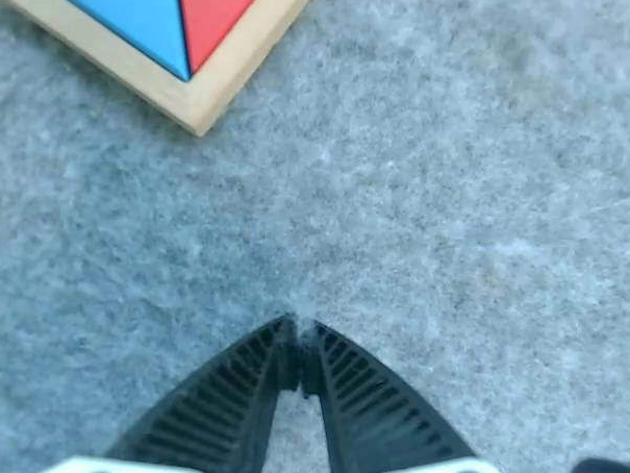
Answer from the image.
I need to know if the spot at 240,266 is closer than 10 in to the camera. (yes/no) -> Yes
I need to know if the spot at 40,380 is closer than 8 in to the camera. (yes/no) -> Yes
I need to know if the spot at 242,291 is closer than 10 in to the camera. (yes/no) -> Yes
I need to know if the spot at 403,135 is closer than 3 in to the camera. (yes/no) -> No
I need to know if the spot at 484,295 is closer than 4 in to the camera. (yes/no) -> No
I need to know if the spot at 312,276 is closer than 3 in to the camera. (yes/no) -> No
